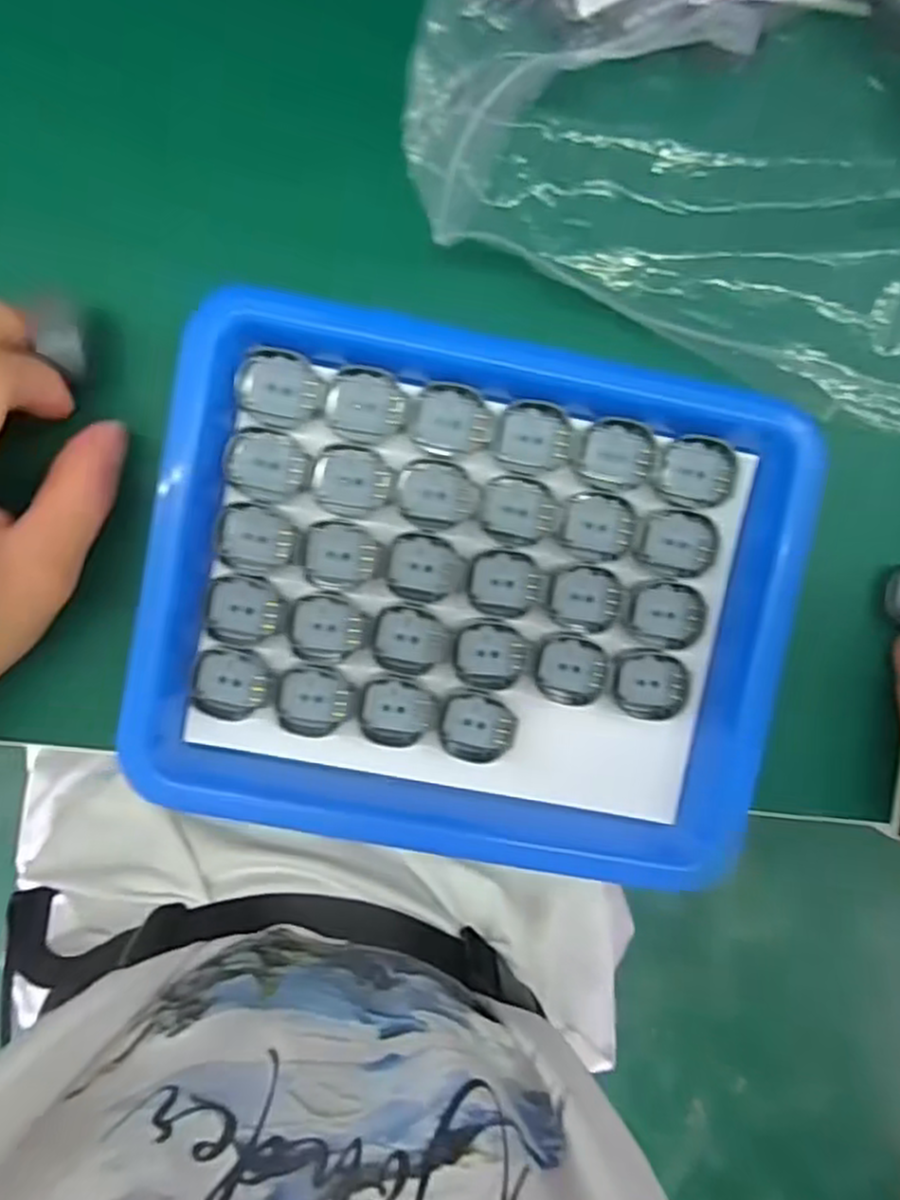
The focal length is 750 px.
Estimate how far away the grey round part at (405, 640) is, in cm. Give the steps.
Edges: (372, 640), (447, 640)
True span ≈ 2.6 cm
Apparent span = 447 - 372 = 75 px
Distance = focal length * true span / apparent span = 750 * 2.6 / 75 = 26.0 cm
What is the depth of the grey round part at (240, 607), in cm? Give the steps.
Edges: (207, 610), (283, 610)
True span ≈ 2.7 cm
Apparent span = 283 - 207 = 76 px
Distance = focal length * true span / apparent span = 750 * 2.7 / 76 = 26.6 cm
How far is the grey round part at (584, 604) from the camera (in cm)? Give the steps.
Edges: (548, 599), (621, 599)
True span ≈ 2.6 cm
Apparent span = 621 - 548 = 73 px
Distance = focal length * true span / apparent span = 750 * 2.6 / 73 = 26.7 cm
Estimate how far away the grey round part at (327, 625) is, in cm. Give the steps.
Edges: (289, 628), (365, 628)
True span ≈ 2.7 cm
Apparent span = 365 - 289 = 76 px
Distance = focal length * true span / apparent span = 750 * 2.7 / 76 = 26.6 cm
